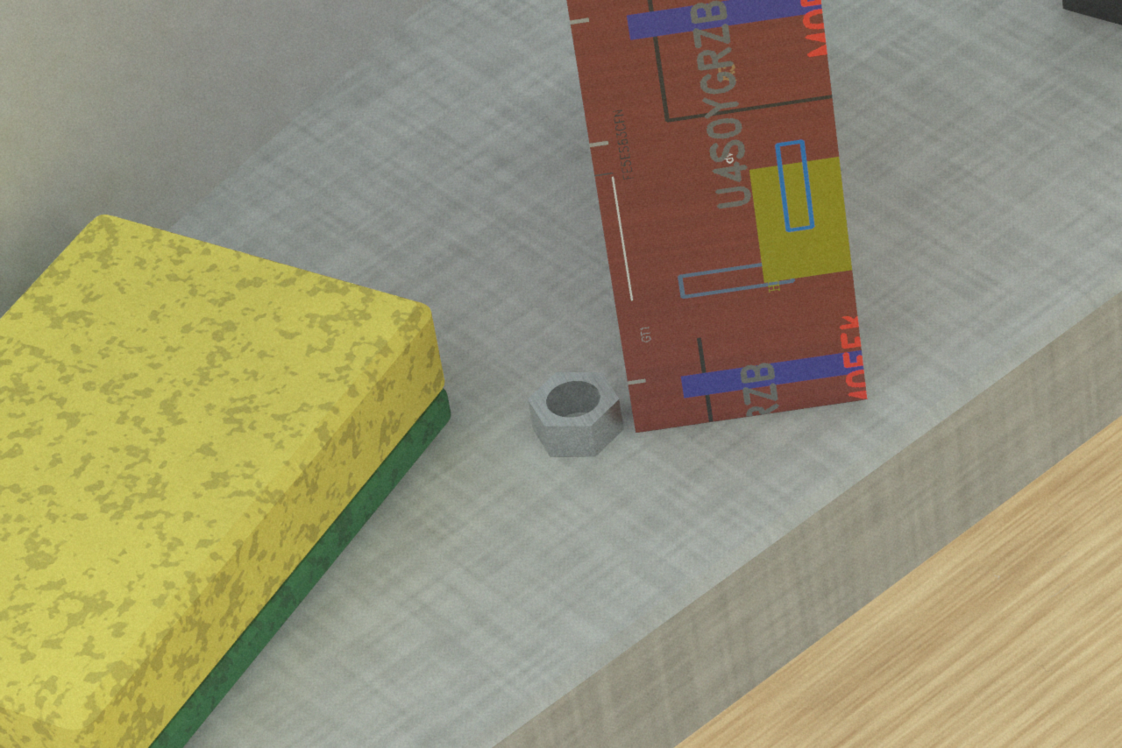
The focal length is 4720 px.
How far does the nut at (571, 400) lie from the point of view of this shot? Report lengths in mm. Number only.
755
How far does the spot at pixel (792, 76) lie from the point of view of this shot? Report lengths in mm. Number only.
706
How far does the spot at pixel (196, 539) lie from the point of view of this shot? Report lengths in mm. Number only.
709
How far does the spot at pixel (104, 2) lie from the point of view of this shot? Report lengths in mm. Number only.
771
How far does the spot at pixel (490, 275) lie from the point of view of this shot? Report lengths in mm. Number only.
785
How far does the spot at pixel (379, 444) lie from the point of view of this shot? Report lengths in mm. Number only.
739
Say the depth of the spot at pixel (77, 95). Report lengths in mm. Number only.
774
